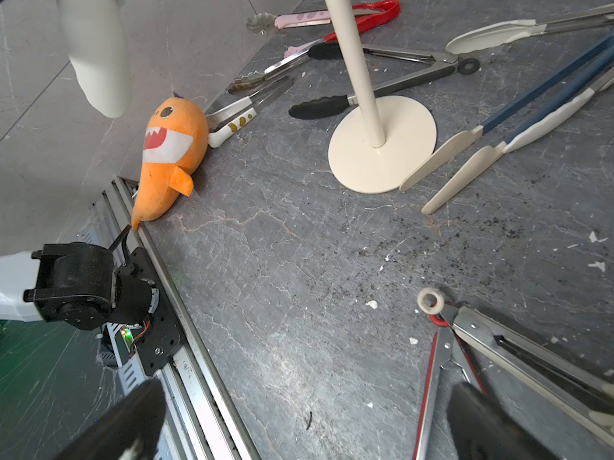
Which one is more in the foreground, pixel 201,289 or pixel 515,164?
pixel 515,164
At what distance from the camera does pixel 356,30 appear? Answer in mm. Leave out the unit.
251
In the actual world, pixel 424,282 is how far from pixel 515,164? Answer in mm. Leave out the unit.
152
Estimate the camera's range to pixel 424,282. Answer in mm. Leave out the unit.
306
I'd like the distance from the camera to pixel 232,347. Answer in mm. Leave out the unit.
376
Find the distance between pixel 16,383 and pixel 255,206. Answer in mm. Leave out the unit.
524
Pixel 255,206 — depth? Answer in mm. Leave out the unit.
440
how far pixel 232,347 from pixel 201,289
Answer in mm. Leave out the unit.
99
